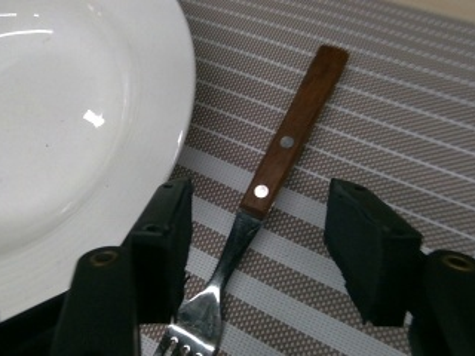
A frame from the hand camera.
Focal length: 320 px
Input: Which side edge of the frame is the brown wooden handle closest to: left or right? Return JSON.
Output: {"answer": "right"}
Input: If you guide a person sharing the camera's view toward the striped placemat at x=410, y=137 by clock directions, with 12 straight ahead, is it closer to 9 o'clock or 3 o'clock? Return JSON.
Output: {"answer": "3 o'clock"}
